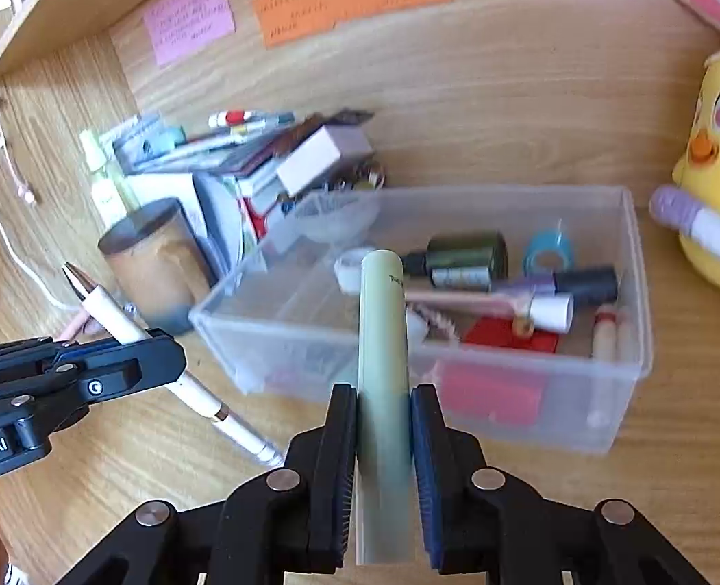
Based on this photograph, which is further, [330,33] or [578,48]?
[330,33]

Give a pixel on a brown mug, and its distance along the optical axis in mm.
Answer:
[154, 252], 341 mm

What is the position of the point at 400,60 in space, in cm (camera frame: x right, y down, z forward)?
(3.7, -22.2, 36.1)

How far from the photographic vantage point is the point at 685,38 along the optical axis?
8.80 inches

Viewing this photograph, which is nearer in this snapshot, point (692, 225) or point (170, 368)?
point (170, 368)

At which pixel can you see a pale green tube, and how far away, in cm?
(383, 348), 13.0 cm

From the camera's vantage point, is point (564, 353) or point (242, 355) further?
point (242, 355)

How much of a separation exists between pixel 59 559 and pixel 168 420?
0.15 meters

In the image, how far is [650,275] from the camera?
272 millimetres

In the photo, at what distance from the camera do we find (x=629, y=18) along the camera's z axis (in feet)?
0.79

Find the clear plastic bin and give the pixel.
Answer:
(627, 320)

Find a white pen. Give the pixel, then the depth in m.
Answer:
(113, 314), 0.148 m

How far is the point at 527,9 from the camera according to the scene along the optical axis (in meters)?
0.28

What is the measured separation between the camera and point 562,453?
195 millimetres

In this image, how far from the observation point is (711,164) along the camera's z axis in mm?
191

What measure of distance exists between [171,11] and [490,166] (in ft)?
1.41

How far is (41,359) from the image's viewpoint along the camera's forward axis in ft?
0.48

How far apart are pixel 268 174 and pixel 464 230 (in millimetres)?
209

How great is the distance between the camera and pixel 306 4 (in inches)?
13.93

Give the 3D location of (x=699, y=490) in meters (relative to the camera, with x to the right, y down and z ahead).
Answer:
(0.169, 0.100, 0.143)

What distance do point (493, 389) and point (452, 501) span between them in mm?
115
